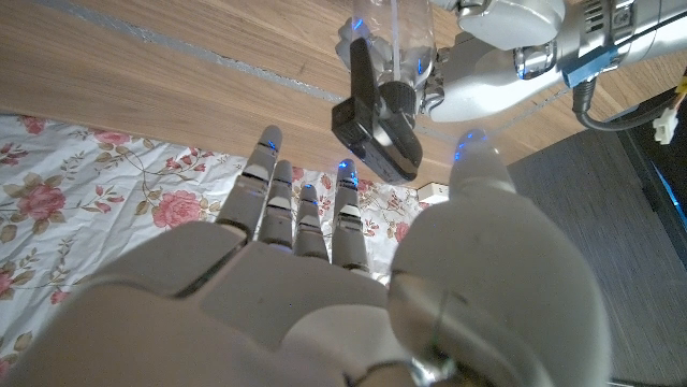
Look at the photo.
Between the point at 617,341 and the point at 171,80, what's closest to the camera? The point at 171,80.
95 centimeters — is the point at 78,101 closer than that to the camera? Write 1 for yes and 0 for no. 1
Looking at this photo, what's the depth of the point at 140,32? 32.0 centimeters.
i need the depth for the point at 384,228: 71.2 centimeters.
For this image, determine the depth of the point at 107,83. 38.3 centimeters.
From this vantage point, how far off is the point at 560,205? 159.4 centimeters.
